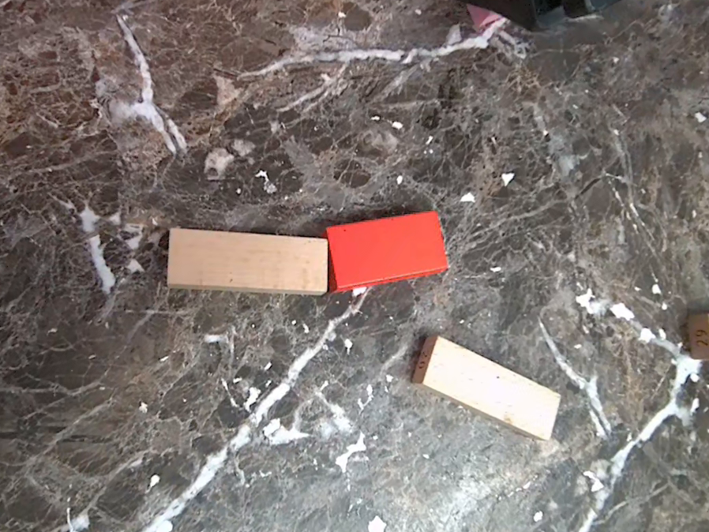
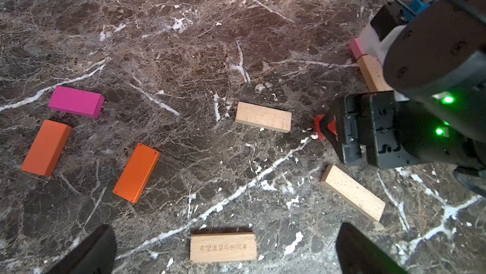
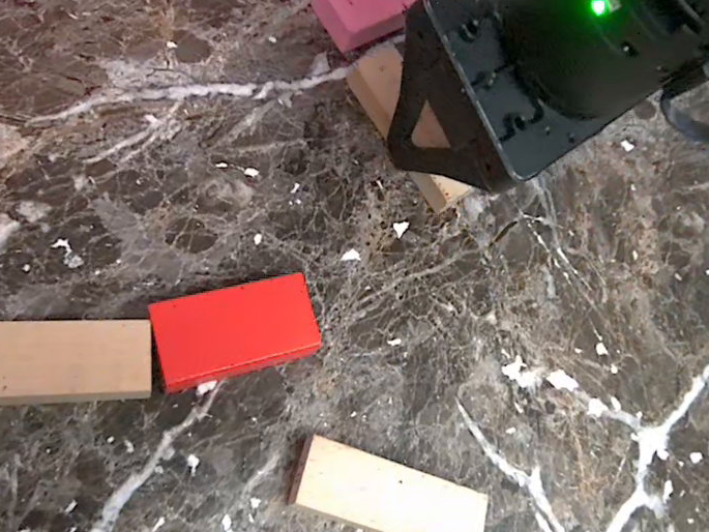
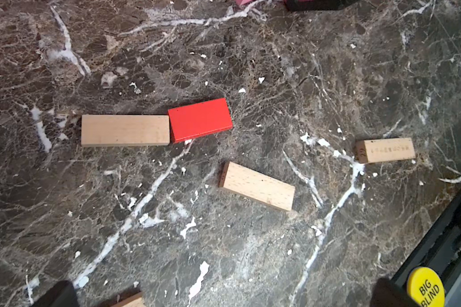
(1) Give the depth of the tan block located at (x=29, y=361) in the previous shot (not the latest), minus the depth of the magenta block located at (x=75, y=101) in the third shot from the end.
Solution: -2.5 inches
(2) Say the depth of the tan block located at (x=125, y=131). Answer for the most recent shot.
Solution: 10.5 inches
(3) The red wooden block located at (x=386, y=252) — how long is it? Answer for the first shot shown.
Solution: 2.4 inches
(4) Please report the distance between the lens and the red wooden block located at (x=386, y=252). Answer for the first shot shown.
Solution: 10.5 inches
